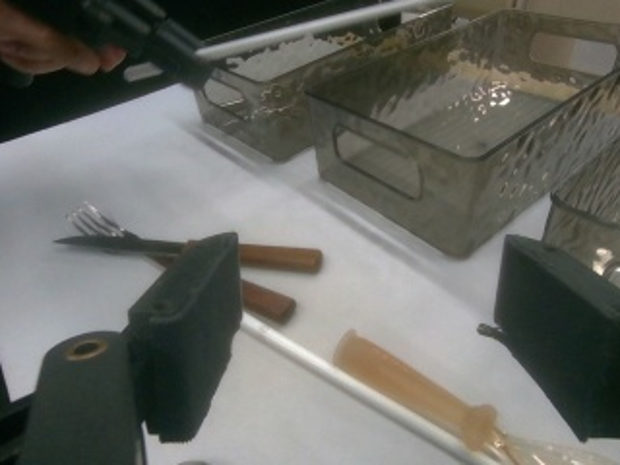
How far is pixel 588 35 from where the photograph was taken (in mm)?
366

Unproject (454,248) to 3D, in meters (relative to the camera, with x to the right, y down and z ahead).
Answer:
(0.092, 0.010, 0.263)

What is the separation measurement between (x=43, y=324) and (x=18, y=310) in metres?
0.03

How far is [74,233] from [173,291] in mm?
315

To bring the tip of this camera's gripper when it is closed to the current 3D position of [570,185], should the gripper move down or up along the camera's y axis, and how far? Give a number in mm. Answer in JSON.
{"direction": "up", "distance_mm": 30}

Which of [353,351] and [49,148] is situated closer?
[353,351]

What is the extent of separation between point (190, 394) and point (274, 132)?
1.036 feet

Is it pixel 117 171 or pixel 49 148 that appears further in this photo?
pixel 49 148

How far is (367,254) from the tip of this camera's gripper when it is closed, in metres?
0.17

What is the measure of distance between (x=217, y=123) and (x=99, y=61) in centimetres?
16.5

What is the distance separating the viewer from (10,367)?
0.25 meters

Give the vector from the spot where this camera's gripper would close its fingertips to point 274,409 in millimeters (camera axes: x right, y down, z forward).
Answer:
(-32, 81, 98)

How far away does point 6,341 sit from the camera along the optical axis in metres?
0.27

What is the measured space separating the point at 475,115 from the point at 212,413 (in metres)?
0.35

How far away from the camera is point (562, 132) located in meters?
0.27

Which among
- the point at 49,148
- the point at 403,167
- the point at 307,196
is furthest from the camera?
the point at 49,148

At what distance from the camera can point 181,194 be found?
0.37m

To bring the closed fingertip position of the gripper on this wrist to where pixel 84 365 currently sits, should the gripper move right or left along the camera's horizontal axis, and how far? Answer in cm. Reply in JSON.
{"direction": "left", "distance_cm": 4.7}

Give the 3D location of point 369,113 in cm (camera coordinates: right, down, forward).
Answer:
(5.2, -10.4, 36.4)

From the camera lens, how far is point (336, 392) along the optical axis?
0.21 meters

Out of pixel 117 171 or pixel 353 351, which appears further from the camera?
pixel 117 171

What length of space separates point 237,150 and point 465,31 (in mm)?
247

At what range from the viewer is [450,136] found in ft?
1.25

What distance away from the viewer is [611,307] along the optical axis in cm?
6.7

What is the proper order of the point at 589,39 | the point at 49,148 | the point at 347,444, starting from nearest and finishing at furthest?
the point at 347,444, the point at 589,39, the point at 49,148

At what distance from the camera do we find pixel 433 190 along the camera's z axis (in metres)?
0.25

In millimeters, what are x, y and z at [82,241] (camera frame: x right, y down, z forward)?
(-170, 7, 323)
